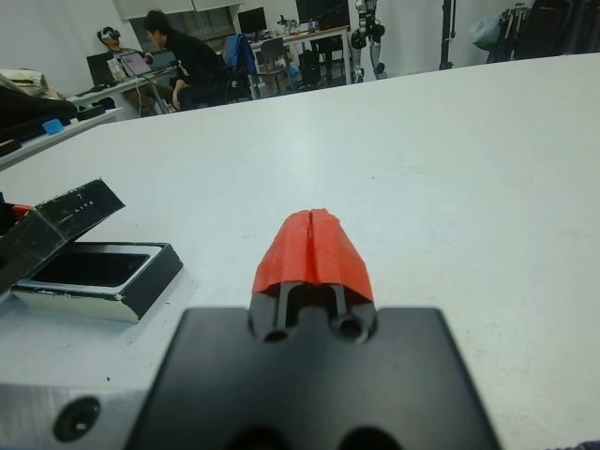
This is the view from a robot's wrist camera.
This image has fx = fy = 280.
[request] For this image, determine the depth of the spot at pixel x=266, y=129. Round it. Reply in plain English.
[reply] 44 cm from the camera.
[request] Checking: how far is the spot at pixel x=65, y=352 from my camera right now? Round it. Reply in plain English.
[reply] 16 cm.
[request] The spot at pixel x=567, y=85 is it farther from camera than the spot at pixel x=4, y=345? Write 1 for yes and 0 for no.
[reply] 1
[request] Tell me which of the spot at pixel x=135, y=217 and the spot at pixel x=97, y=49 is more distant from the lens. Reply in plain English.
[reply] The spot at pixel x=97, y=49, I'd say.
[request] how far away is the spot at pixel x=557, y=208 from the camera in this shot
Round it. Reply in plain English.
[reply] It's about 18 cm away.
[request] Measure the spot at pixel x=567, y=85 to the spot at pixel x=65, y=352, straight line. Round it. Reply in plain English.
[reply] 58 cm
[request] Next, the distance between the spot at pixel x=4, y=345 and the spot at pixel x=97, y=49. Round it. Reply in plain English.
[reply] Close to 338 cm.
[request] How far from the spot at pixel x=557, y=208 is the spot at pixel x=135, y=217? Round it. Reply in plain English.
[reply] Somewhere around 36 cm.
